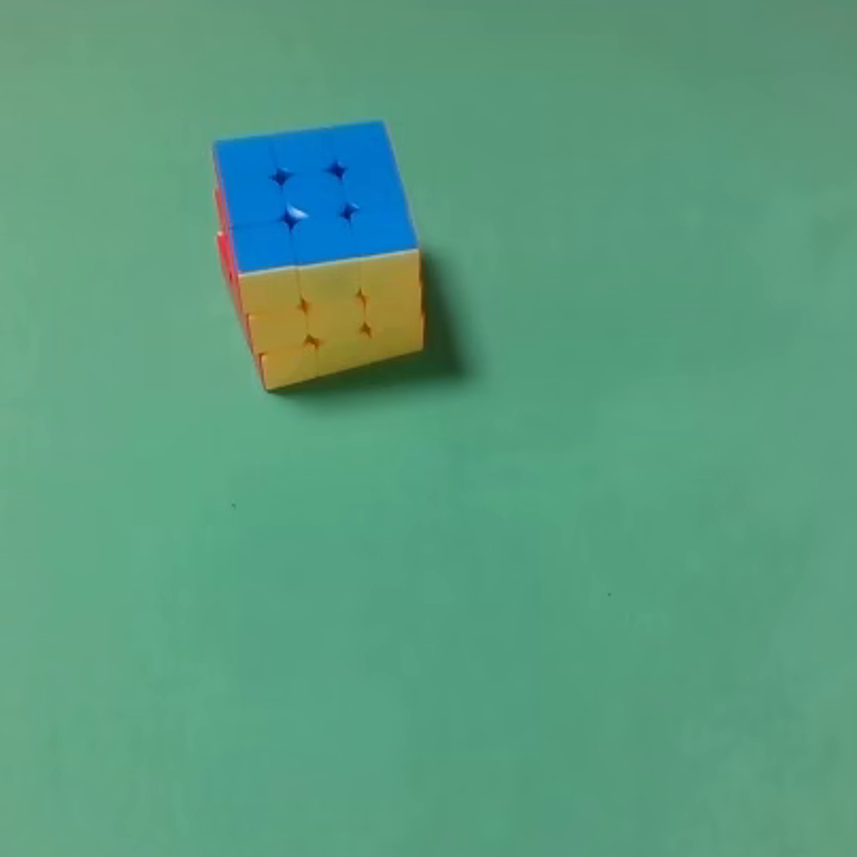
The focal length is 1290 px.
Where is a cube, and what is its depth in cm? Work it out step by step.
Position in the image: (315, 241)
Edges: (289, 132), (348, 369)
Size in pixels = √((348 - 289)² + (369 - 132)²) = 244 px
Physical size ≈ 7.8 cm
Distance = focal length × physical size / size in pixels = 1290 × 7.8 / 244 = 41.2 cm
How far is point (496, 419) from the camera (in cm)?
42.4
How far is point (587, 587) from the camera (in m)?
0.391
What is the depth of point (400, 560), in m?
0.396
